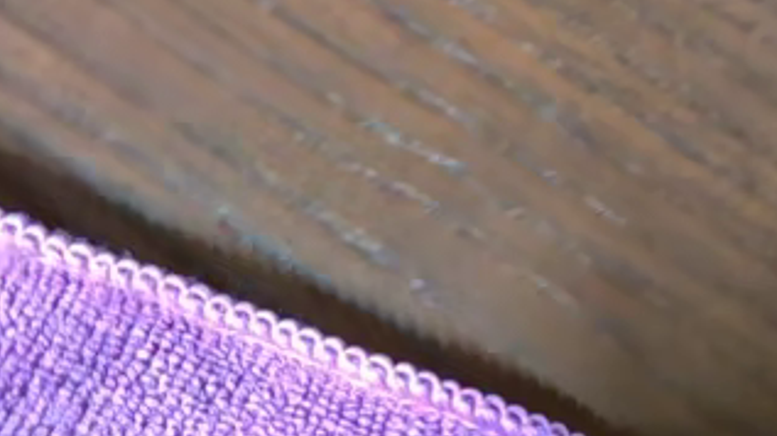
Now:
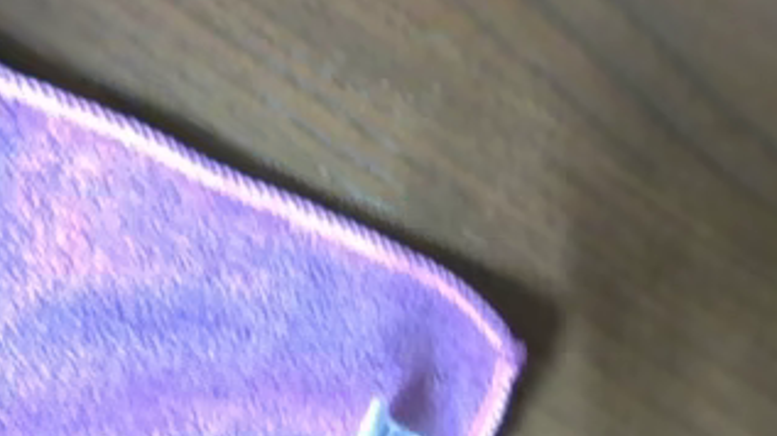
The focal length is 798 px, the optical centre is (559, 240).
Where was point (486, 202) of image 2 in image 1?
[628, 150]
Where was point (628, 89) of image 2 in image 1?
out of view
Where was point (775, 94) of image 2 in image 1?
out of view
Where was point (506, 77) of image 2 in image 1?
out of view
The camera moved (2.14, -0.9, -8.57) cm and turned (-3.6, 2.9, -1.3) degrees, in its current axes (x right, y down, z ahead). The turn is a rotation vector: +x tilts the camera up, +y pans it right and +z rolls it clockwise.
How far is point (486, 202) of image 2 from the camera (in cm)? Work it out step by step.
In image 1: (628, 150)
Lens distortion: small
With the camera's turn undone = (628, 150) rotated by (3.6, -2.9, 1.3) degrees = (590, 100)
Shift in x = 590 - 486 = 104 px
Pixels from centre = 590 - 559 = 31 px
Depth = (focal length × move right - pixels from centre × move ahead) / shift = (798 × 2.14 - 31 × (-8.57)) / 104 = (1707.72 - (-265.67)) / 104 = 1973.39 / 104 = 19.0 cm
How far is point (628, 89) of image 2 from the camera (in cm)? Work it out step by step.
In image 1: out of view, so can't triangulate
Depth ≈ 19.2 cm
